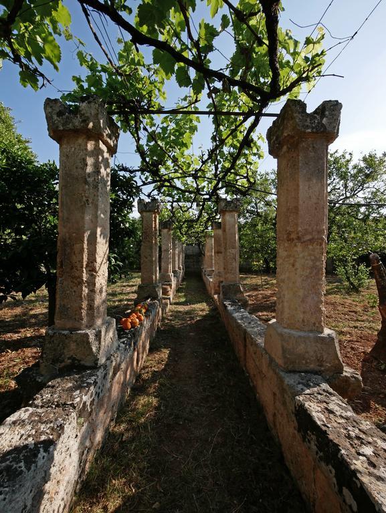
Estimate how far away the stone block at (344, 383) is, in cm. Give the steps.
Edges: (332, 389), (359, 374)
True size ≈ 25.6 cm
Apparent size = √((359 − 332)² + (389 − 374)²) = 31 px
Focal length ≈ 240 px
Distance = focal length × true size / apparent size = 240 × 25.6 / 31 = 198.2 cm
